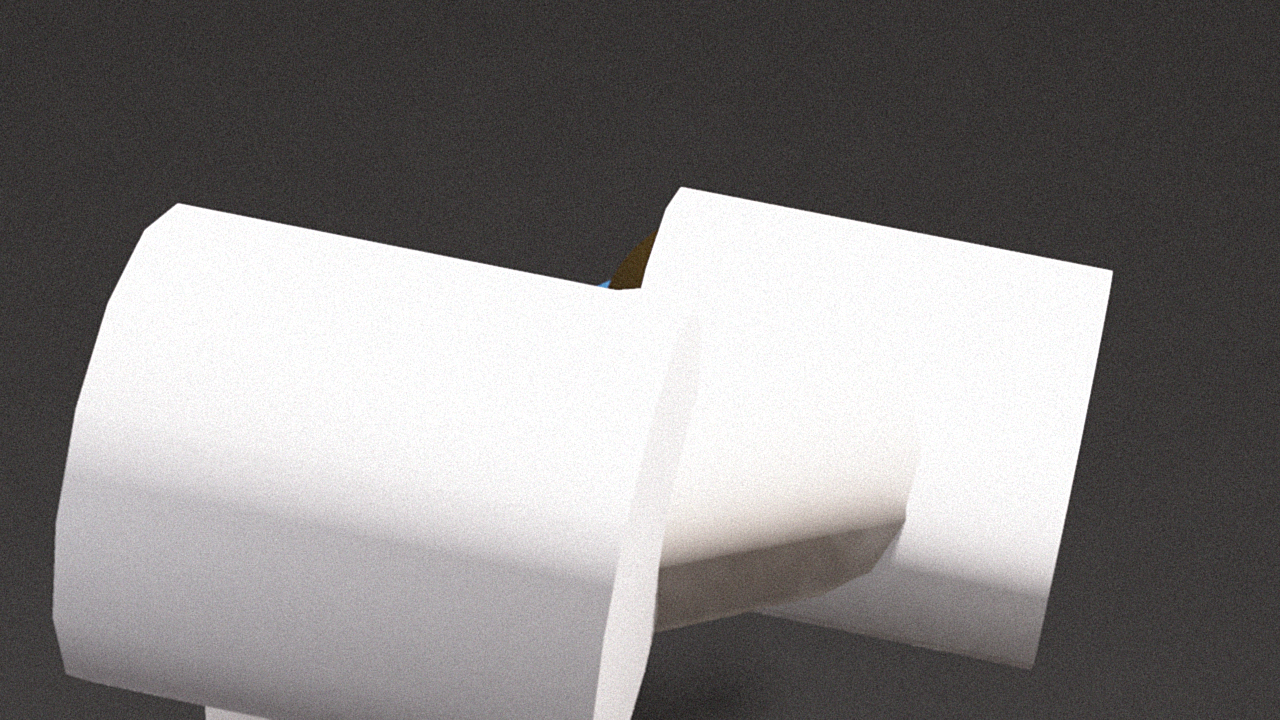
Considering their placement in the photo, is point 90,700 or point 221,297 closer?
point 221,297

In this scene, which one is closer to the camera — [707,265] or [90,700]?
[707,265]

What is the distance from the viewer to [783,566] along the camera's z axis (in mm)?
873

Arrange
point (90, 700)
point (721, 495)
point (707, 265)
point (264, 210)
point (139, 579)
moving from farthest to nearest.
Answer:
1. point (264, 210)
2. point (90, 700)
3. point (707, 265)
4. point (721, 495)
5. point (139, 579)

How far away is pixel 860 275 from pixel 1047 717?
0.64m

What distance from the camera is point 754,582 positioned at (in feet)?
2.84

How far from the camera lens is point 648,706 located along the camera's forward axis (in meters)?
1.52

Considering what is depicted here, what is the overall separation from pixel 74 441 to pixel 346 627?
0.228ft

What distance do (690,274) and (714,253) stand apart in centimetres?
1.1

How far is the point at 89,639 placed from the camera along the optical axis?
764 millimetres

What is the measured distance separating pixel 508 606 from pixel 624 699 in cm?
7.2

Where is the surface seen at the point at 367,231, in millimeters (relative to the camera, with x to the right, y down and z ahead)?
(-134, -63, 1740)

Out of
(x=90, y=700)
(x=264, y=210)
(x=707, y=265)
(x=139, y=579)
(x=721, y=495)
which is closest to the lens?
(x=139, y=579)

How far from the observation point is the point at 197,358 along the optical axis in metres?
0.75

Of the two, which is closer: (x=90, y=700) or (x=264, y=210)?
(x=90, y=700)

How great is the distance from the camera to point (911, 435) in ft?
2.97

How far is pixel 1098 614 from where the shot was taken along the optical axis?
1582 mm

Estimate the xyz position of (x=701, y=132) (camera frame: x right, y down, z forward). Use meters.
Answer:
(0.032, -0.117, 1.815)

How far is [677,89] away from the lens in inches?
72.42

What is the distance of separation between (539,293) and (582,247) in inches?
38.22

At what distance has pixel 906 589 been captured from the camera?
92.3 centimetres

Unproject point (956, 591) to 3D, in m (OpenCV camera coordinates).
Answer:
(0.082, 0.060, 0.920)

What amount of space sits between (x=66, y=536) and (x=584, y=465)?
0.11m
